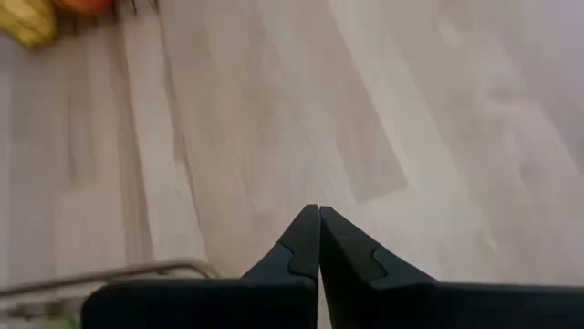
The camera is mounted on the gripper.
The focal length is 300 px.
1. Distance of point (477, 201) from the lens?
About 248 mm from the camera.
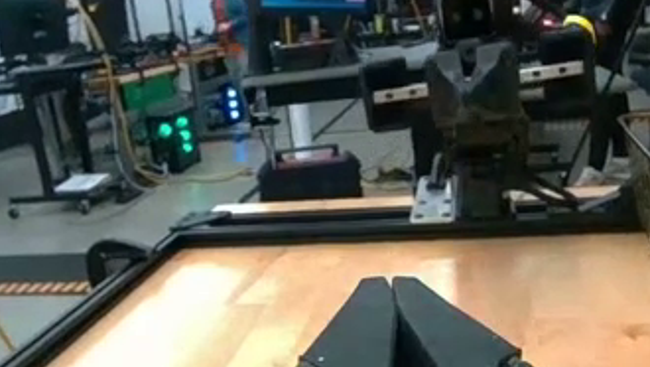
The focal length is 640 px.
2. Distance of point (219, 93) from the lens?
About 6259 mm from the camera.
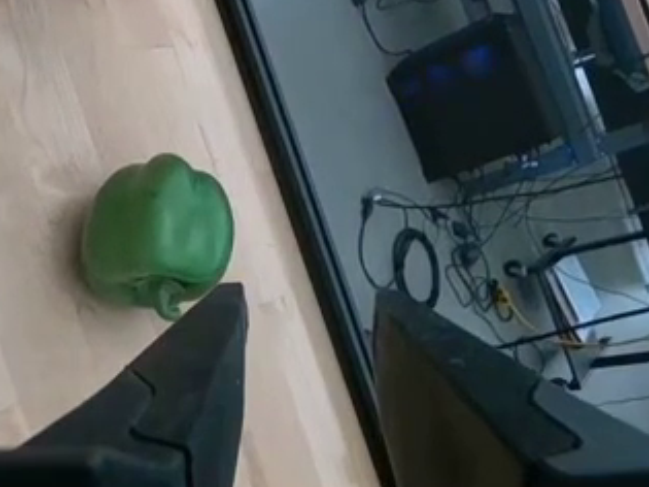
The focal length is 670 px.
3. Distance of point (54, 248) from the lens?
About 355 mm from the camera.
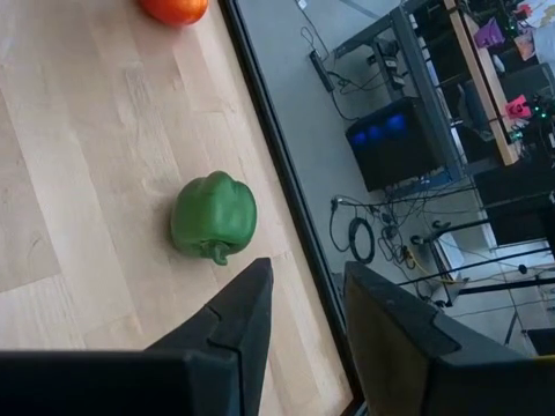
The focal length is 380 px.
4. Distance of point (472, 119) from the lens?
About 3267 mm from the camera.
